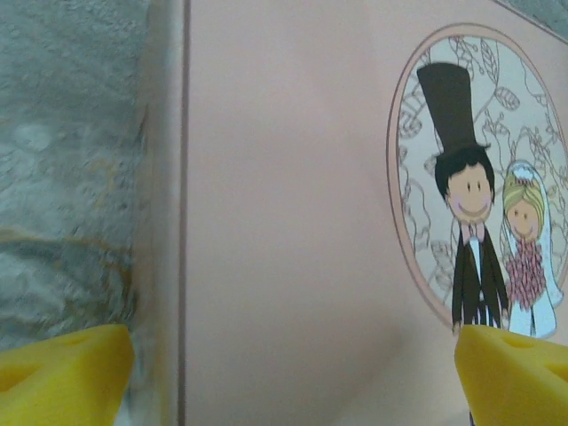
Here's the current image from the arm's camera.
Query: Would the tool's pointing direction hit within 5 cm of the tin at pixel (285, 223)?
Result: yes
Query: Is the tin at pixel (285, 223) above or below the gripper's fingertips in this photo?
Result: above
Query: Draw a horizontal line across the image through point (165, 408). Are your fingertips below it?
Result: no
